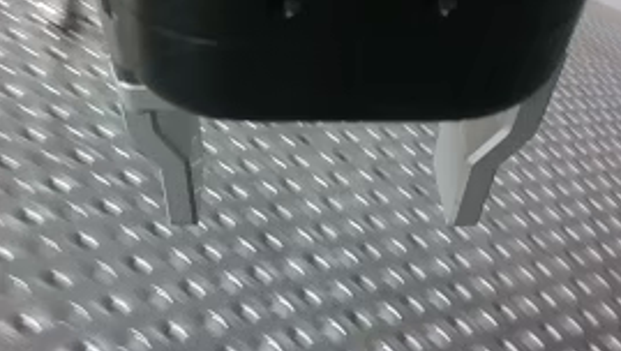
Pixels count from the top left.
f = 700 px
How much distance separates the camera from the point at <363, 211>?
A: 170 millimeters
B: 313 millimeters
C: 92 millimeters
B: 313 millimeters
Find the depth of the point at <589, 296>.
A: 508 millimeters
B: 328 millimeters
B: 328 millimeters
Please compute the straight-line distance between the point at <589, 296> and the point at <151, 220>.
A: 202 millimeters
B: 125 millimeters
A: 202 millimeters
